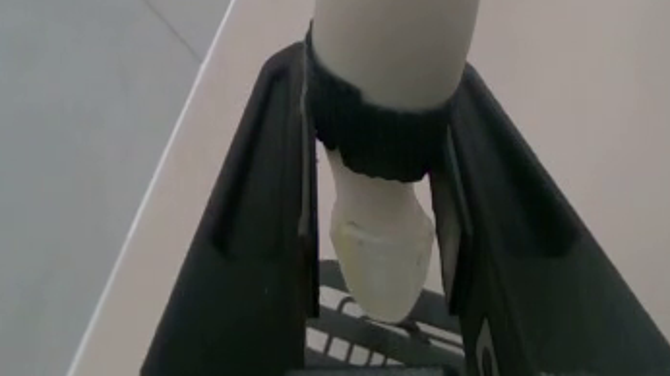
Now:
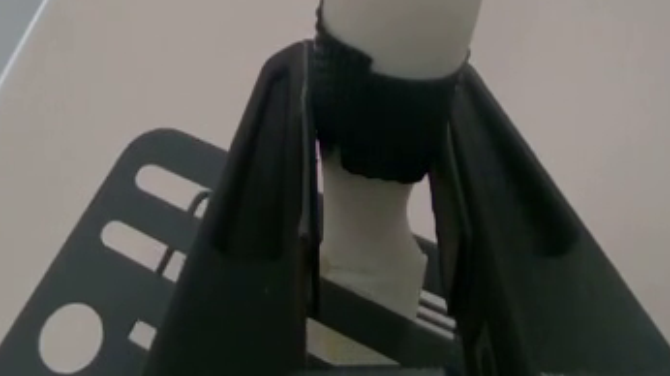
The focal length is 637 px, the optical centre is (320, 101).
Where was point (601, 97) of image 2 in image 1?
[667, 183]
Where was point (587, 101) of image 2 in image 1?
[655, 187]
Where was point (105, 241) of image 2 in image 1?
hidden
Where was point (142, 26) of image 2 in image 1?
hidden
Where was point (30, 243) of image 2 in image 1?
hidden
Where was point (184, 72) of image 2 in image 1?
hidden
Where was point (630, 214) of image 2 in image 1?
out of view
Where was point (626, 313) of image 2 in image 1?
on the gripper
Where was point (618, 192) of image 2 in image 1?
out of view
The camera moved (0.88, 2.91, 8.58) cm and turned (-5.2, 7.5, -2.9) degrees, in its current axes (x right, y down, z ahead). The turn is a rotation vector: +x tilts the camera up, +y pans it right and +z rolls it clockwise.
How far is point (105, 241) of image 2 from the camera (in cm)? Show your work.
Same point in image 1: hidden, so can't triangulate
Estimated depth ≈ 16.8 cm
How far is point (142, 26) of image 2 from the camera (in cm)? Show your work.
Same point in image 1: hidden, so can't triangulate
Estimated depth ≈ 53.1 cm
